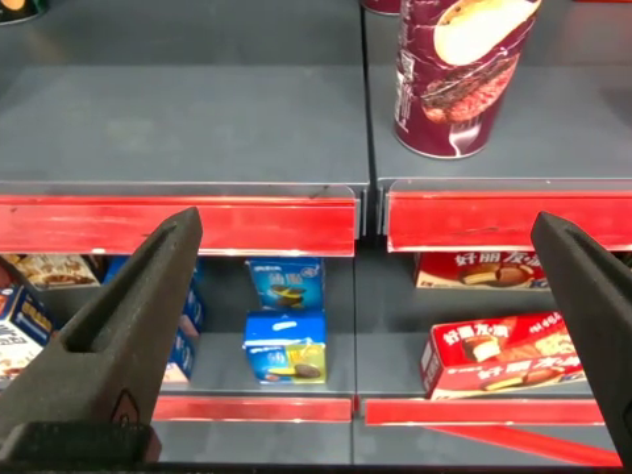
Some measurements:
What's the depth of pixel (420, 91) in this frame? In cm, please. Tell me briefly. The camera sees pixel (420, 91) at a depth of 26.2 cm.
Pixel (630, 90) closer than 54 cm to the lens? Yes.
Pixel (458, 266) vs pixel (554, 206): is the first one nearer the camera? No.
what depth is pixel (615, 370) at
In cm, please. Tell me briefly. From the viewpoint of this photo, pixel (615, 370) is 8.4 cm away.
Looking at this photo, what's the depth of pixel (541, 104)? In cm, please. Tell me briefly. Looking through the camera, pixel (541, 104) is about 30.8 cm away.
